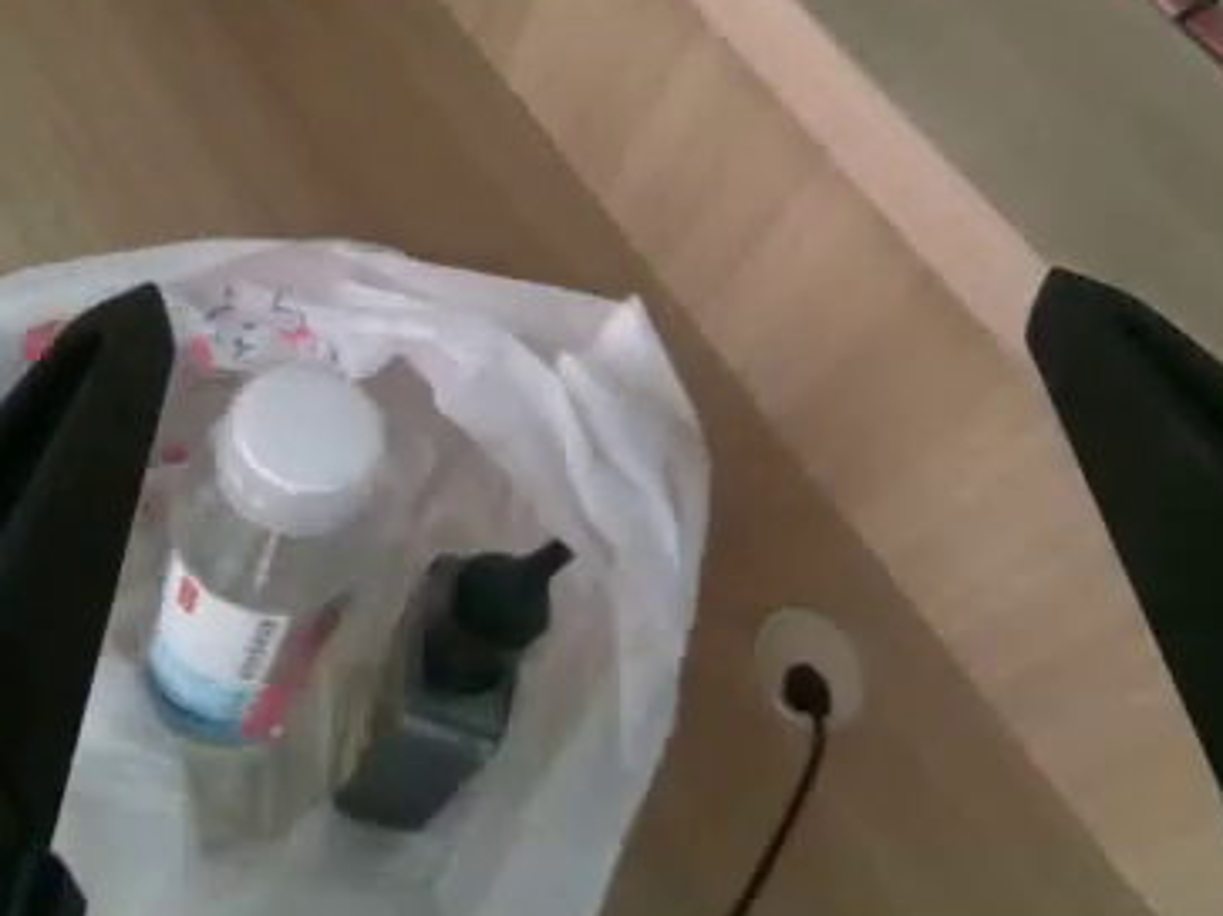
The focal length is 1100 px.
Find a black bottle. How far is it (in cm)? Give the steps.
Location: (426, 732)
Edge pixels: (392, 648), (510, 707)
Size in pixels = √((510 − 392)² + (707 − 648)²) = 132 px
Real size ≈ 4.1 cm
Depth = focal length × real size ÷ size in pixels = 1100 × 4.1 ÷ 132 = 34.2 cm
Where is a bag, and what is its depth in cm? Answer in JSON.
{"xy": [517, 372], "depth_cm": 38.9}
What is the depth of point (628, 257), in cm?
61.9
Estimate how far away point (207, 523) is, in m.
0.281
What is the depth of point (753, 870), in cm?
45.6
